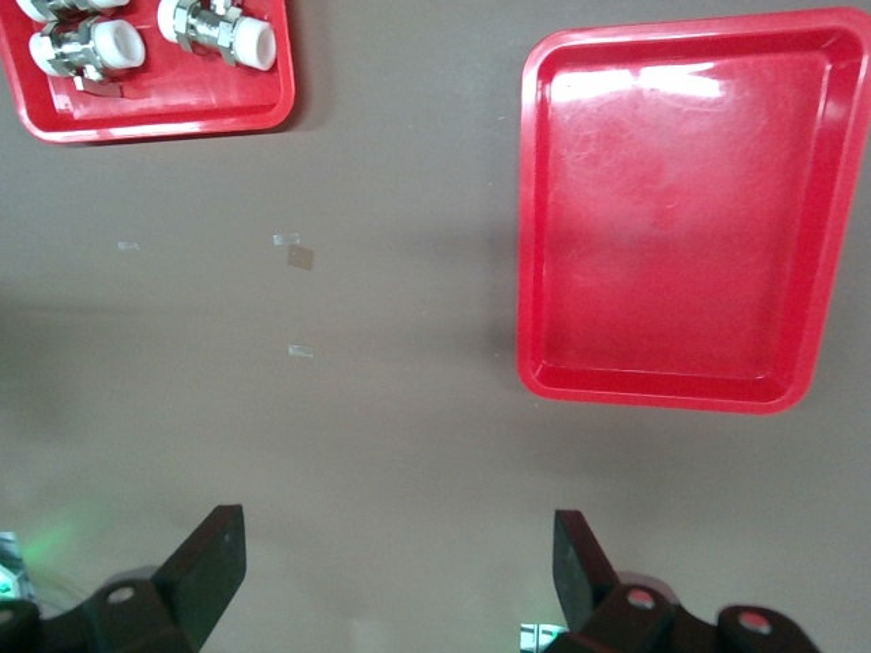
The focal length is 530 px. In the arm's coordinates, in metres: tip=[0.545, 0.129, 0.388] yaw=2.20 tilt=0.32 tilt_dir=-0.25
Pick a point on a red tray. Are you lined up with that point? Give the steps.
Red tray: pixel (690, 150)
Where the gripper would land: (516, 276)
Gap right in the image ≈ 0.144 m
Gap up in the image ≈ 0.113 m
Image right, in the arm's axes = (cos(yaw), sin(yaw)) = (cos(2.20), sin(2.20)) = (-0.589, 0.808)
Image up, in the arm's axes = (-sin(yaw), cos(yaw)) = (-0.808, -0.589)
Move = gap right × image right + gap up × image up = 0.144 × (-0.589, 0.808) + 0.113 × (-0.808, -0.589) = (-0.176, 0.050) m
Goal = tip + move = (0.545, 0.129) + (-0.176, 0.050) = (0.369, 0.179) m
Distance to move = √((-0.176)² + 0.050²) = 0.183 m
Lined up (within 0.02 m)? 0.183 ≥ 0.02, so no
